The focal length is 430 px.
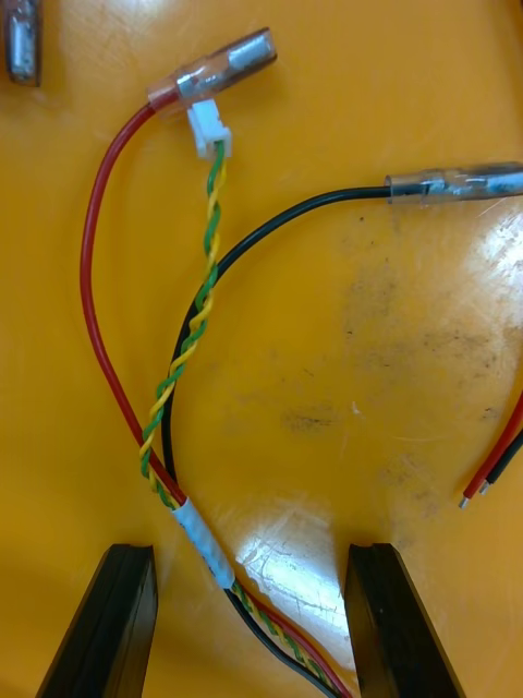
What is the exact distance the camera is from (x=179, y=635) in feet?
0.35

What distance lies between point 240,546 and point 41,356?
61mm

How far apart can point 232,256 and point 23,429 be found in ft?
0.19

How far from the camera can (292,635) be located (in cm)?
10.6

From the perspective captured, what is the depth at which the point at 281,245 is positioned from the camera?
8.0 cm

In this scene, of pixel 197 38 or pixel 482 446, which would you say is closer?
pixel 197 38

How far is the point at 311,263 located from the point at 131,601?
7.4cm

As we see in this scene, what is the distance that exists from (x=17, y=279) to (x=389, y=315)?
7.2cm

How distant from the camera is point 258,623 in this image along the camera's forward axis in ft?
0.34

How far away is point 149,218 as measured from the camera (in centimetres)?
7.9

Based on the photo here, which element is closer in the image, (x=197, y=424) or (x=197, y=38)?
(x=197, y=38)

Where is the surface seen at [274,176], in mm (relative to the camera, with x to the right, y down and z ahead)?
(4, -31, 76)

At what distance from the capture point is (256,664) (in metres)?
0.11

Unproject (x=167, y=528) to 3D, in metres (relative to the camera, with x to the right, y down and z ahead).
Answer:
(-0.020, 0.041, 0.099)

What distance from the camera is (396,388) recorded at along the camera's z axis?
0.09 m

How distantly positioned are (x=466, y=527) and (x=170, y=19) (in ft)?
0.39

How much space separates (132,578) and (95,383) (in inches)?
1.61

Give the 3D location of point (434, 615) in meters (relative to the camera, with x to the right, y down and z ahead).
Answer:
(0.045, 0.067, 0.106)

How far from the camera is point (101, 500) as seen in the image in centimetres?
9.6

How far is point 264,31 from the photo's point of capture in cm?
6.5

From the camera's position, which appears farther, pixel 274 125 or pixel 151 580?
pixel 151 580
